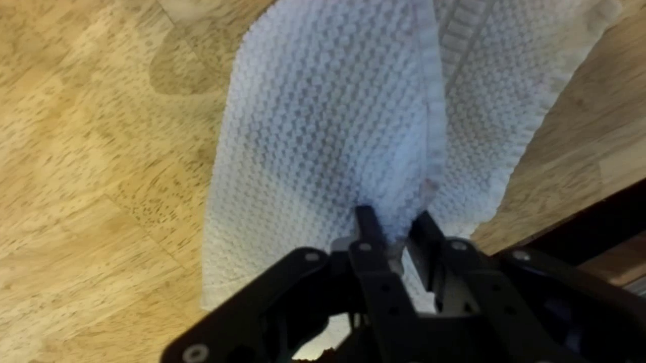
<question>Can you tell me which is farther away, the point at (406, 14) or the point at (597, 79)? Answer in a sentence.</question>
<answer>It's the point at (597, 79).</answer>
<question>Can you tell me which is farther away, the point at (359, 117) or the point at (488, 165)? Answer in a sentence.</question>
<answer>It's the point at (488, 165).</answer>
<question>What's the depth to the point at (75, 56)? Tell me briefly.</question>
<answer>16 centimetres or so.</answer>
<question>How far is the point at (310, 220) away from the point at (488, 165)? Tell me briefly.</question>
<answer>9 centimetres</answer>
